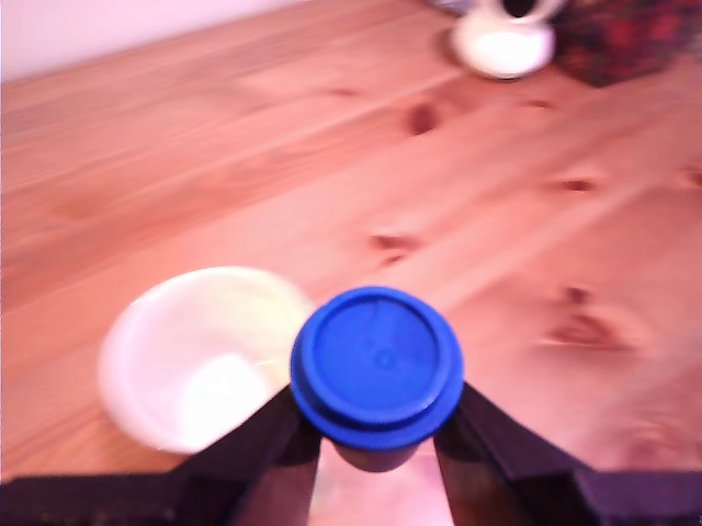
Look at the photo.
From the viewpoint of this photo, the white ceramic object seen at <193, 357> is 25.3 centimeters away.
